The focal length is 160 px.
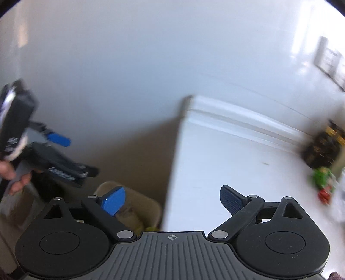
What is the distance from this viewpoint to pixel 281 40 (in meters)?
0.221

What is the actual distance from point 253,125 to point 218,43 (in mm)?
202

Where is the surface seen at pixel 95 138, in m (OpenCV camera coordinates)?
(-0.238, -0.028, 0.448)

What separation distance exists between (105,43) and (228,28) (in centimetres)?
26.1

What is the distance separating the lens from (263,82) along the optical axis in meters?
0.291

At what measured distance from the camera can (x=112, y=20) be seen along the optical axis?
0.786ft

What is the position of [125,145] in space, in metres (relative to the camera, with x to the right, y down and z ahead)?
(-0.140, -0.006, 0.455)

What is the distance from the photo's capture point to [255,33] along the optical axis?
0.755 feet

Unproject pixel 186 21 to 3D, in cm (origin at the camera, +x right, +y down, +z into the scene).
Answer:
(2.7, -24.7, 24.1)

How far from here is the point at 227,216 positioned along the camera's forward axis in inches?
7.81

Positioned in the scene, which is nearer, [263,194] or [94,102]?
[263,194]

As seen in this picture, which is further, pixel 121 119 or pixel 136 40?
pixel 121 119

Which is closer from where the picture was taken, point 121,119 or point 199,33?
point 199,33

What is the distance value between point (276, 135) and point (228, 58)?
0.743ft

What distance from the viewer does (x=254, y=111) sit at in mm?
335

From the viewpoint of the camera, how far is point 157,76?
32.2cm

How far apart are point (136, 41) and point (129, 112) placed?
177 millimetres

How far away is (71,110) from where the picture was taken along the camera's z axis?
38.9 cm

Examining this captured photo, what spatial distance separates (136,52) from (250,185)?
0.342 m

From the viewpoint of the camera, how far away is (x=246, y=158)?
29.2 cm

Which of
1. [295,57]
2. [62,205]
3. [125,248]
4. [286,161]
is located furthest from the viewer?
[286,161]

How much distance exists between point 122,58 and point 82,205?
32.4cm

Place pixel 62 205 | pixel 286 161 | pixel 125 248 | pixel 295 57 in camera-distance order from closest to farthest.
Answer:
pixel 125 248 < pixel 62 205 < pixel 295 57 < pixel 286 161
